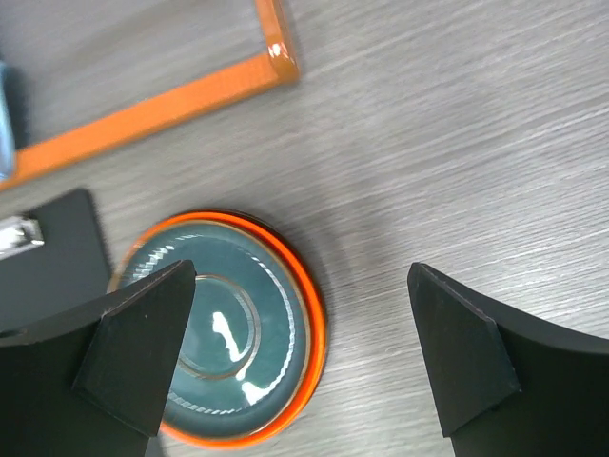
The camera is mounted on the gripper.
The surface at (68, 145) lies at a distance from the surface at (151, 43) of about 9.6 centimetres.
With the surface at (75, 372) set to zero depth, the surface at (273, 117) sits at 18.0 centimetres.
From the lens, the surface at (151, 43) is about 27.2 centimetres away.
Measured in 3D, the distance from the surface at (333, 332) to the surface at (75, 372) is 18.8 centimetres.
In camera coordinates, the surface at (438, 51) has a depth of 23.3 centimetres.
